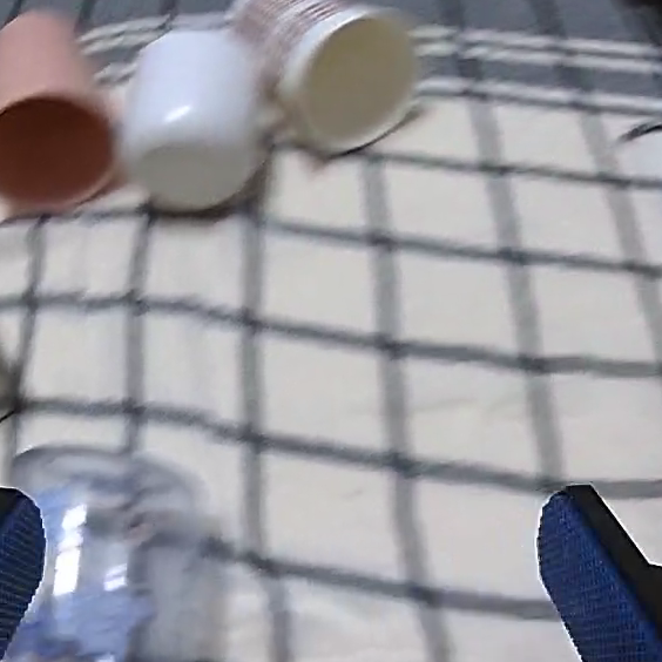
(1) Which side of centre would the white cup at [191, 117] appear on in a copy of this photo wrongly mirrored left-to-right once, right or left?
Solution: right
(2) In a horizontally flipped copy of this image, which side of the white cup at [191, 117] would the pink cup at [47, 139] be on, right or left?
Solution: right
